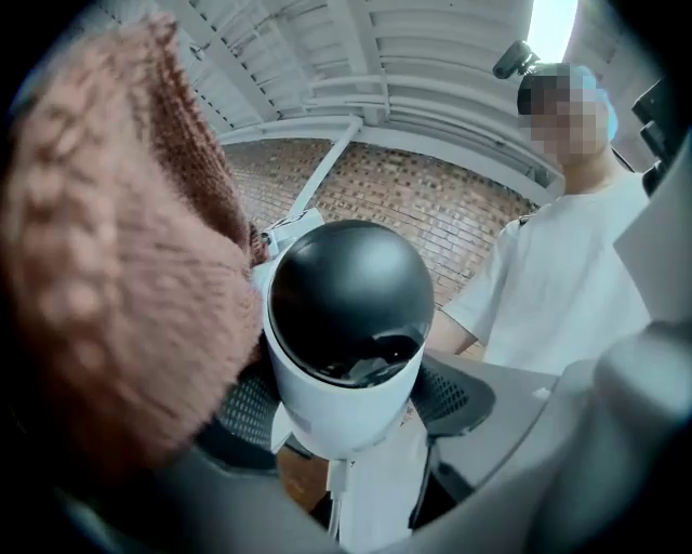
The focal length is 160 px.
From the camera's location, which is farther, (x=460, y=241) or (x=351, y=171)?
(x=351, y=171)

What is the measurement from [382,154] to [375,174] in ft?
0.86

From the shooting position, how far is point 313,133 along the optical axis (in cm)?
159.0

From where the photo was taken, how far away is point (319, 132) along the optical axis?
1.56 meters

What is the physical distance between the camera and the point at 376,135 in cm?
134.3

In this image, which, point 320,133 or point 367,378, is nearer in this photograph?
point 367,378

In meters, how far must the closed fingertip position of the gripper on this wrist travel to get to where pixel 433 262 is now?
1.08

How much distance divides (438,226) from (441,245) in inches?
5.46

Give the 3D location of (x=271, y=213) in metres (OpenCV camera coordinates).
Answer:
(-0.737, -0.589, 1.512)

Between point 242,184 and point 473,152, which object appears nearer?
point 473,152

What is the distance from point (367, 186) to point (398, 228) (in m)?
0.47

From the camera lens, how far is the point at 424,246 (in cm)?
105.0

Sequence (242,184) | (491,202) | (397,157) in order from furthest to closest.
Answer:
1. (242,184)
2. (397,157)
3. (491,202)

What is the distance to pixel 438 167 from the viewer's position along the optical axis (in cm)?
111.3

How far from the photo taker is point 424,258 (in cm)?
103.8

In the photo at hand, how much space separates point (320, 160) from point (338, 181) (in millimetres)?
408

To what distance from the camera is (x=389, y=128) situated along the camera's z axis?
58.46 inches

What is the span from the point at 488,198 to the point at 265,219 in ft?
6.54

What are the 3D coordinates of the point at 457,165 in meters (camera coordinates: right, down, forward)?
(0.945, -0.901, 1.063)

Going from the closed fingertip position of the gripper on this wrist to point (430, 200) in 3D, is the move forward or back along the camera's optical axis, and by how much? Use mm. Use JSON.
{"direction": "forward", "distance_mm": 979}

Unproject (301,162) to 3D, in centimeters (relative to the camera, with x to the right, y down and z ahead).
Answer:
(-48.0, -119.2, 155.4)

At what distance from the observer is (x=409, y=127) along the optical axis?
55.80 inches

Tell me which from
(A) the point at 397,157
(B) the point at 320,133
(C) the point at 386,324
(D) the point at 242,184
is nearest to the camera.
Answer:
(C) the point at 386,324

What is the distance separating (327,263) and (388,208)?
1.26 meters

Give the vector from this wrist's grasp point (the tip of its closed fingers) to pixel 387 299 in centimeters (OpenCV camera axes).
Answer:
(0.6, -4.4, -5.7)

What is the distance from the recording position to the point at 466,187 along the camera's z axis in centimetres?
101.9

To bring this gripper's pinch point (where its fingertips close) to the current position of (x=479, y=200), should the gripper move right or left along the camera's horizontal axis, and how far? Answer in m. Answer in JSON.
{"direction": "right", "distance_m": 1.010}
